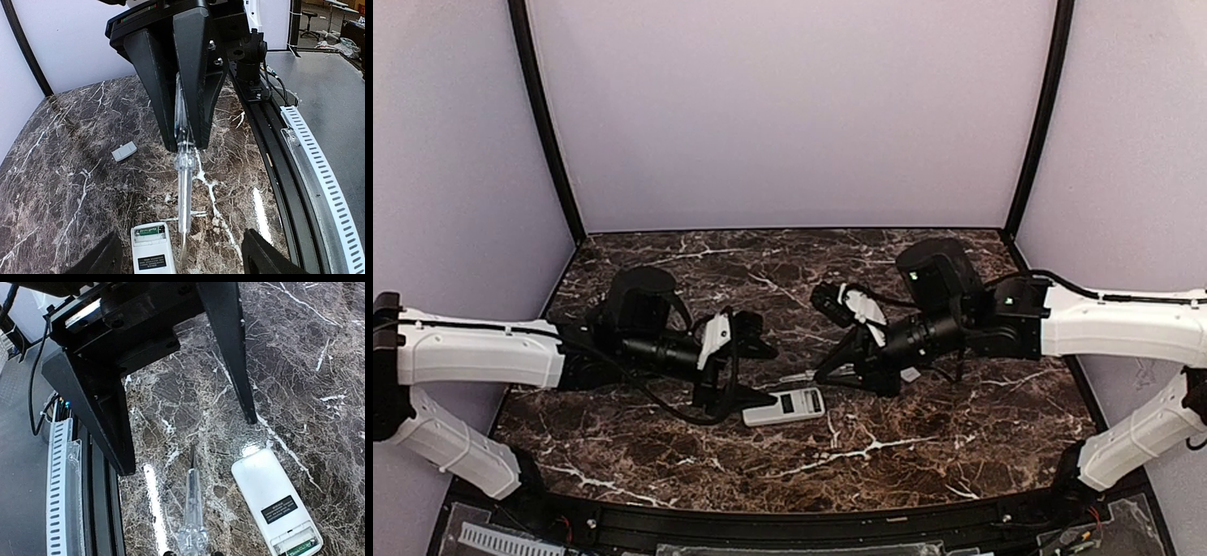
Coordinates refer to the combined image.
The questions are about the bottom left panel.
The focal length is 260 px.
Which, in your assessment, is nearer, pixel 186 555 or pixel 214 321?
pixel 186 555

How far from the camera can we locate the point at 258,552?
0.793ft

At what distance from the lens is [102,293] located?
12.2 cm

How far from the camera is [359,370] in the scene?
32.8 cm

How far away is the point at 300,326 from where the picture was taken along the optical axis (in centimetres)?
40.9

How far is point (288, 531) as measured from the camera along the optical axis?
0.758 ft

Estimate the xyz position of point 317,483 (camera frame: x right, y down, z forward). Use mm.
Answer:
(155, 74, 264)

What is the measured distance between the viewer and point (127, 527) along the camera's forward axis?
0.969ft

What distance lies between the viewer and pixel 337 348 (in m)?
0.363

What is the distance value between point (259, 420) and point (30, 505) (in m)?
0.369

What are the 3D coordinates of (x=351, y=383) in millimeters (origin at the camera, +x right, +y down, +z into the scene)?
(247, -55, 321)

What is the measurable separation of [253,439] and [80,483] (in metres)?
0.248

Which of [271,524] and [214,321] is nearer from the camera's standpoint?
[214,321]

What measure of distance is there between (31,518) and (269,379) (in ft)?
1.368

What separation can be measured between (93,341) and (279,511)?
0.761 ft

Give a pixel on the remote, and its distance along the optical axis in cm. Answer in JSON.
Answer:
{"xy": [269, 495], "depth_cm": 25.7}

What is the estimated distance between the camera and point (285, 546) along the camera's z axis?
0.742ft

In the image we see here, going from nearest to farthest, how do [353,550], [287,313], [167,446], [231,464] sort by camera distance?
[353,550]
[231,464]
[167,446]
[287,313]
